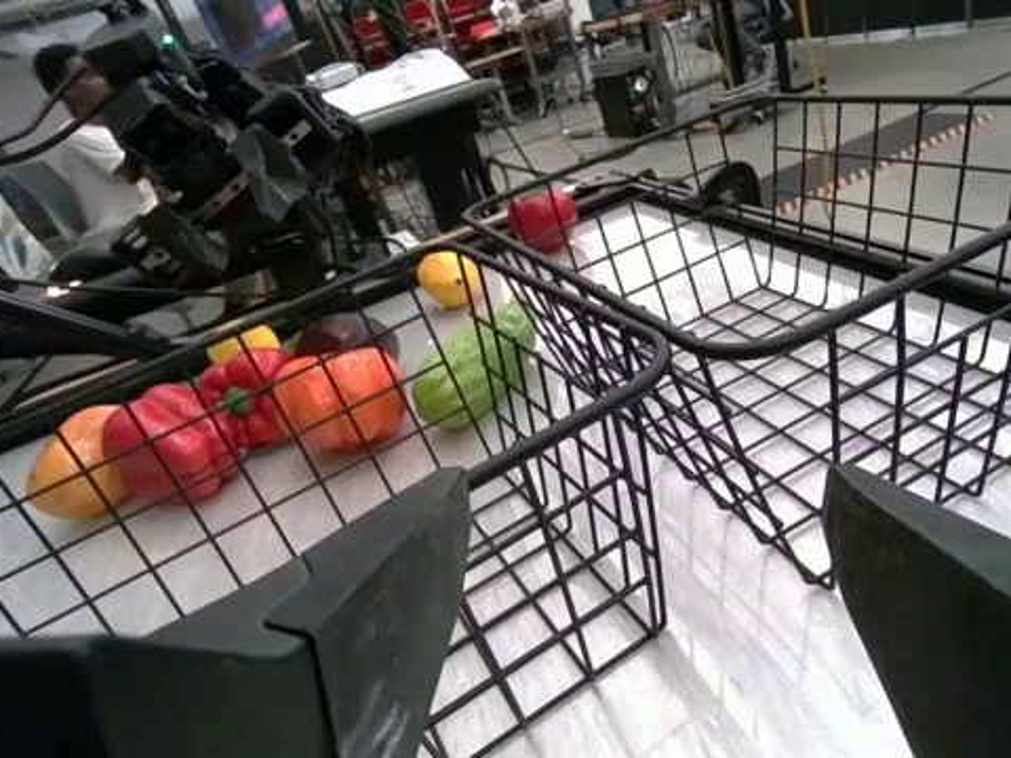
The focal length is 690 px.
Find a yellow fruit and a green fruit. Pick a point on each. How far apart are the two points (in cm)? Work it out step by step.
Yellow fruit: at (72, 502), depth ≈ 47.1 cm
Green fruit: at (479, 361), depth ≈ 45.1 cm
Difference in the image plane ≈ 30.3 cm
Depth difference = 47.1 − 45.1 = 2.0 cm
Total distance = √(difference in the image plane² + depth difference²) = √(30.3² + 2.0²) = 30.4 cm
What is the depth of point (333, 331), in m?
0.497
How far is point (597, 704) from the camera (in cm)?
24.9
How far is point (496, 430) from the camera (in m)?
0.440
